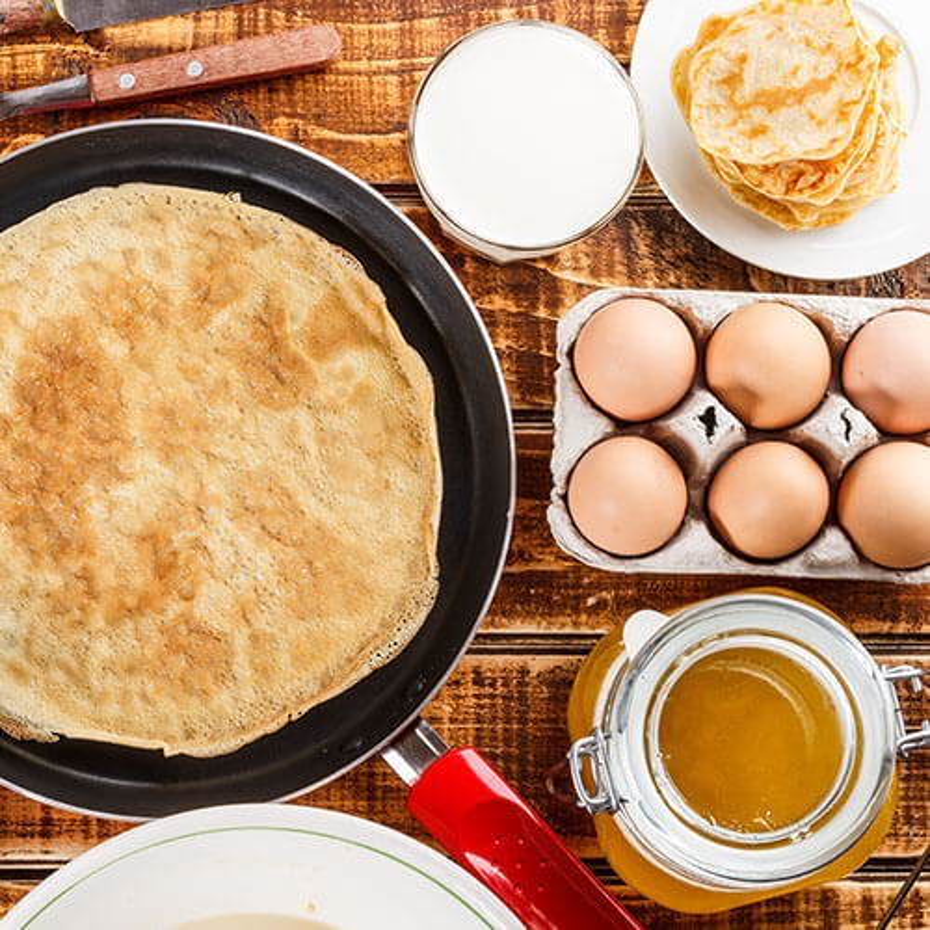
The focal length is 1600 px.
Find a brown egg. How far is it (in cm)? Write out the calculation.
Location: (627, 495)
Edges: (590, 449), (664, 542)
Apparent span = √((664 − 590)² + (542 − 449)²) = 119 px
Physical span ≈ 4.1 cm
Distance from the camera = focal length × physical span / apparent span = 1600 × 4.1 / 119 = 55.1 cm
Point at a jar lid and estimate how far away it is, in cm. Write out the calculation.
Location: (646, 765)
Edges: (575, 761), (895, 724)
Apparent span = √((895 − 575)² + (761 − 724)²) = 322 px
Physical span ≈ 10.6 cm
Distance from the camera = focal length × physical span / apparent span = 1600 × 10.6 / 322 = 52.7 cm
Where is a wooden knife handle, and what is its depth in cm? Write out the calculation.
Location: (216, 64)
Edges: (93, 86), (339, 41)
Apparent span = √((339 − 93)² + (86 − 41)²) = 250 px
Physical span ≈ 9.4 cm
Distance from the camera = focal length × physical span / apparent span = 1600 × 9.4 / 250 = 60.2 cm
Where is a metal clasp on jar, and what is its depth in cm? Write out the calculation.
Location: (597, 774)
Edges: (586, 737), (601, 811)
Apparent span = √((601 − 586)² + (811 − 737)²) = 76 px
Physical span ≈ 2.5 cm
Distance from the camera = focal length × physical span / apparent span = 1600 × 2.5 / 76 = 52.6 cm
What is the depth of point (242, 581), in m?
0.582
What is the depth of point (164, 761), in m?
0.583
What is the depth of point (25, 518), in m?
0.577
